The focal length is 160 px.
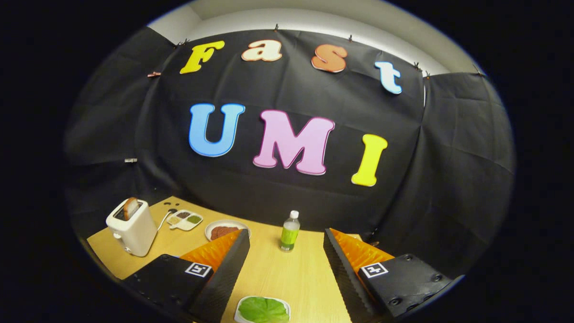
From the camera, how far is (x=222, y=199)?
81.0 centimetres

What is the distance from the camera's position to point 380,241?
2.581ft

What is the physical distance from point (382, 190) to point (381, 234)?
37.2cm

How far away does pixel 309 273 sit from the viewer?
418 millimetres

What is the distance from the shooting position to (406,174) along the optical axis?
75.3cm

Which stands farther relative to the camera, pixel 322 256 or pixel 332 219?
pixel 332 219

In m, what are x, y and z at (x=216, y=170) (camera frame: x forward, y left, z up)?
(0.788, 0.383, -0.049)

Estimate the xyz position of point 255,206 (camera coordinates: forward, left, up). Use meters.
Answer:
(0.803, 0.170, -0.276)

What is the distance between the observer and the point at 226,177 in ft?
2.593

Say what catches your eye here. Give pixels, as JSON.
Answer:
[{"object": "leafy greens", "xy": [264, 311]}]

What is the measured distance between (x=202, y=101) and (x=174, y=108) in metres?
0.225

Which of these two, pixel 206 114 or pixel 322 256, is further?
pixel 206 114

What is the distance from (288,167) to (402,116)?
746mm

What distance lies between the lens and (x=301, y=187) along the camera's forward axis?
779 millimetres

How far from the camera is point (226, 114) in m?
0.740

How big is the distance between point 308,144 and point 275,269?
2.083 ft

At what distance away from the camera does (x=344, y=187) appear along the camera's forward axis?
2.541ft
